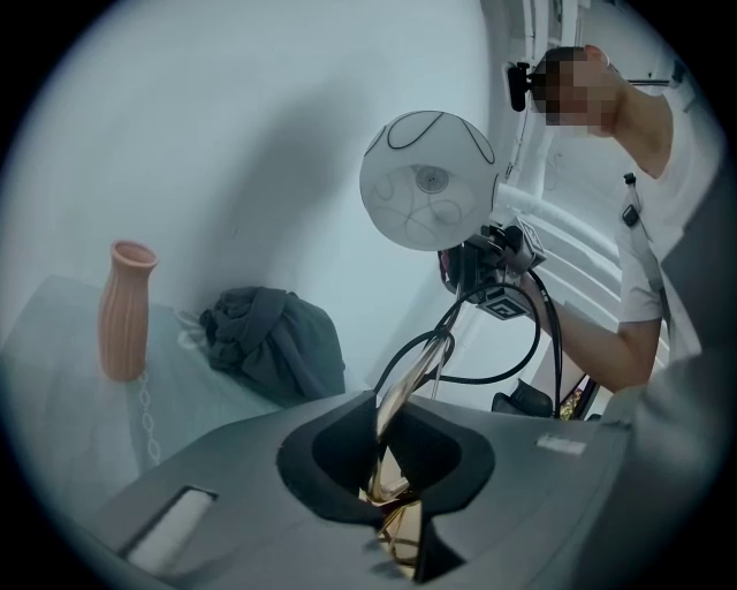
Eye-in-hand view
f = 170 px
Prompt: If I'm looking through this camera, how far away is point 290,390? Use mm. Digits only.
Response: 210

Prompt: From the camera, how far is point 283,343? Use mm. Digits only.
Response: 222

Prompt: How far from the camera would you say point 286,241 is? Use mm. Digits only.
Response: 332

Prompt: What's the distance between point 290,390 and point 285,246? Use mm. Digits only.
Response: 274

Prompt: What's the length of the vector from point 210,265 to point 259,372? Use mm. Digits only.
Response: 201

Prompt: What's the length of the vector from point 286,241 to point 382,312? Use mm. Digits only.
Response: 725

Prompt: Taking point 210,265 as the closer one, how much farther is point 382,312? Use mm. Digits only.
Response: 752

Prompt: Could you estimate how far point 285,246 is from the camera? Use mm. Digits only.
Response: 334

